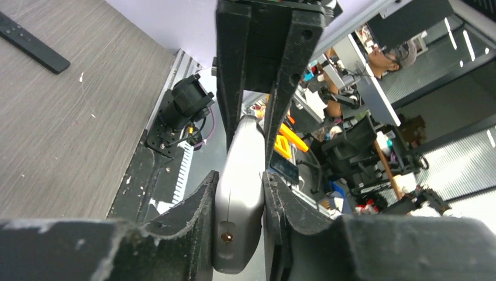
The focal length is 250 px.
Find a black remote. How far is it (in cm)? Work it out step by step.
Position in the image: (29, 40)
Opposite edges: (24, 53), (36, 37)
Apparent size = √((36 − 24)² + (53 − 37)²) = 20 px
Actual size ≈ 3.7 cm
Depth = focal length × actual size ÷ apparent size = 250 × 3.7 ÷ 20 = 46.2 cm
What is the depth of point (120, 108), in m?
0.54
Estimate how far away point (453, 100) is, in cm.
393.9
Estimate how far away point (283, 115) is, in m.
0.20
